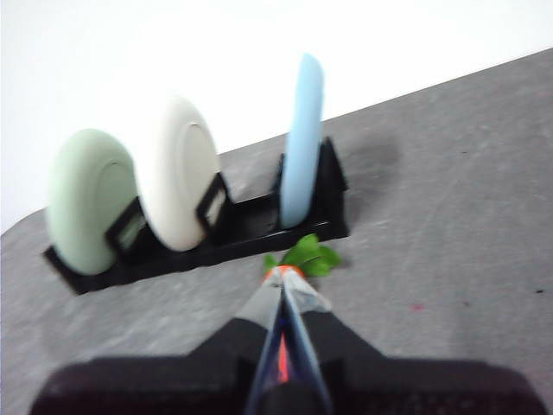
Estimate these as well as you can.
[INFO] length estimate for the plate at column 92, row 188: 16.9 cm
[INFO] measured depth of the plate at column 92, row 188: 47.2 cm
